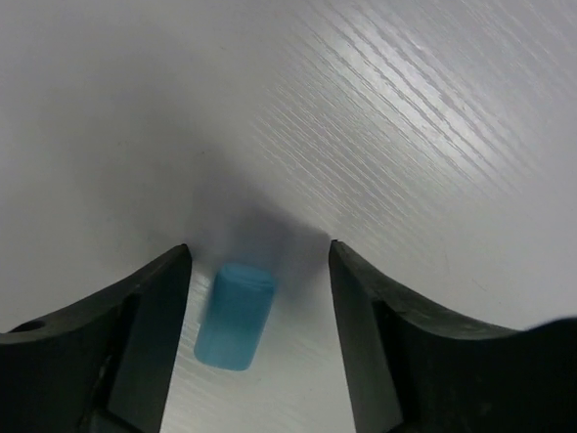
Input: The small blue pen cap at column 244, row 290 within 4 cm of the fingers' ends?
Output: yes
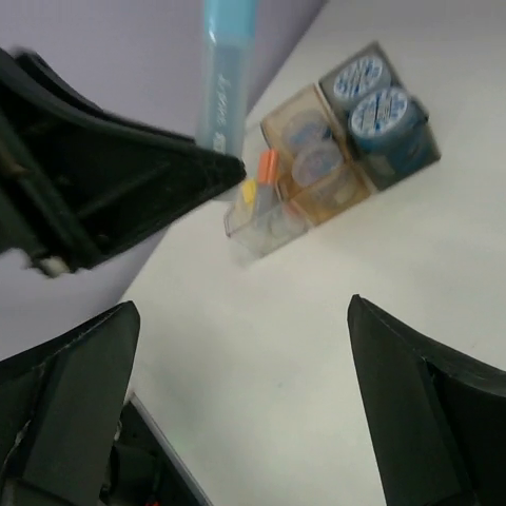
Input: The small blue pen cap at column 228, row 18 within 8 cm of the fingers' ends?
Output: no
